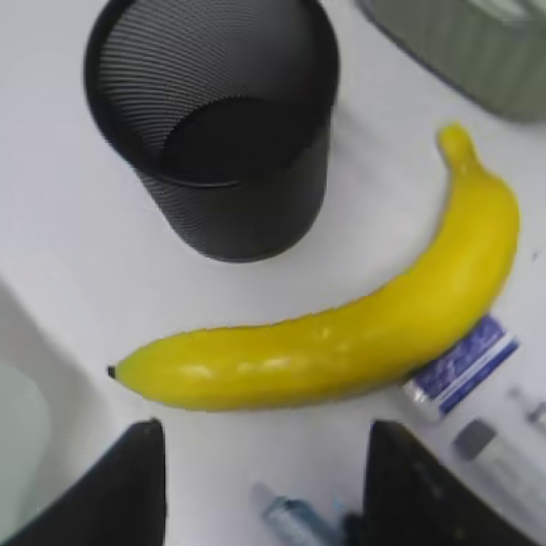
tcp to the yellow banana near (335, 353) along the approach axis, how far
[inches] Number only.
4.8
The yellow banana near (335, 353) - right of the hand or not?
yes
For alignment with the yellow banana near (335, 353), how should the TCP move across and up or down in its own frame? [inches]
right: 1.2, down: 1.5
